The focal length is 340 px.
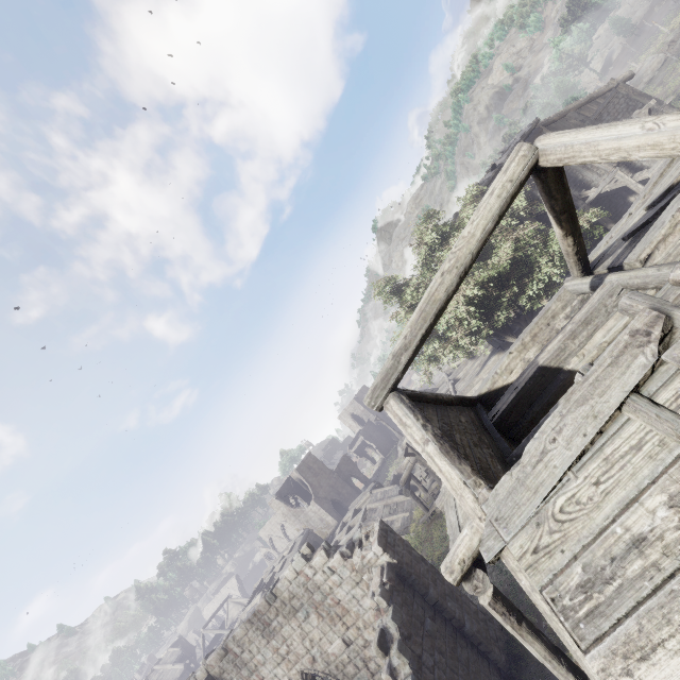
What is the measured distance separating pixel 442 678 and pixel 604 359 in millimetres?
10508

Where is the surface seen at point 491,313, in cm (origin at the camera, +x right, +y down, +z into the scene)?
(777, -134, 1744)

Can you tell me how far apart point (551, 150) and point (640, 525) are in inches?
191

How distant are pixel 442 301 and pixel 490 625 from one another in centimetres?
1222

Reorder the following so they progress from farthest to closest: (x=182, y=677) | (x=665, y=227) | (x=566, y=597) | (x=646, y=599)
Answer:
(x=182, y=677)
(x=665, y=227)
(x=566, y=597)
(x=646, y=599)

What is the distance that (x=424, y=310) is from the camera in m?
6.02

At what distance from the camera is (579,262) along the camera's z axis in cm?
816

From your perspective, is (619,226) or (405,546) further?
(405,546)

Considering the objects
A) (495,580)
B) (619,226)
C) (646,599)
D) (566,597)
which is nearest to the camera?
(646,599)

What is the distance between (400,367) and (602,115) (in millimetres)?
26364

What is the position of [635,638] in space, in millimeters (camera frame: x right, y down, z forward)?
(2150, 2166, 2471)

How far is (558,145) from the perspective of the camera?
4840mm

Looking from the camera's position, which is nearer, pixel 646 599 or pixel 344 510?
pixel 646 599

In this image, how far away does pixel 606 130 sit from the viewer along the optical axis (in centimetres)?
425

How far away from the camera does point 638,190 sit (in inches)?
778

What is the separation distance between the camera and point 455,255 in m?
5.75

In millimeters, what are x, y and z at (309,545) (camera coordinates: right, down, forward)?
(-1140, 7743, 12805)

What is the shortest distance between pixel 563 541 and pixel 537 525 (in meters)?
0.25

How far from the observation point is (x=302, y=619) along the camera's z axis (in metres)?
12.5

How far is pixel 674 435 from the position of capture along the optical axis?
2662mm

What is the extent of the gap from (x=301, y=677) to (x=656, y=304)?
655 inches

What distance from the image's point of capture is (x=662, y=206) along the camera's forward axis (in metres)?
7.32
